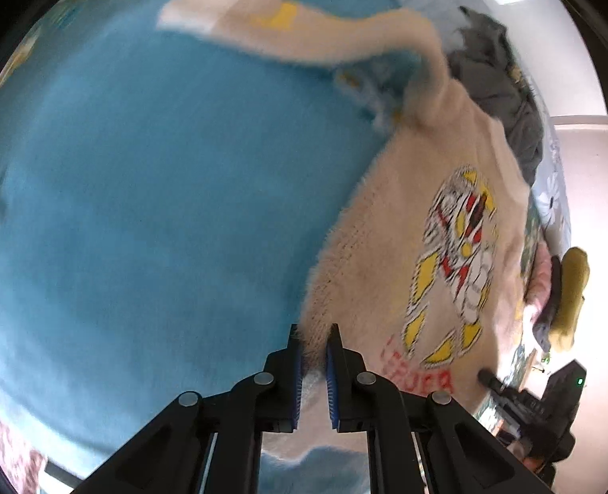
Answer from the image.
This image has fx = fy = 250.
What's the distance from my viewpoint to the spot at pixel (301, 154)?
Around 160 mm.
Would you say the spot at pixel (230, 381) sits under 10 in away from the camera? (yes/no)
Yes.
